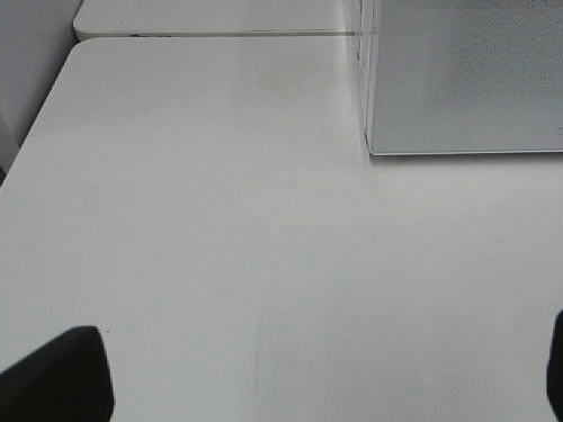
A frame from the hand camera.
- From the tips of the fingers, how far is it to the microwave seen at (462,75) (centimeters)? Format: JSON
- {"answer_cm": 40.3}
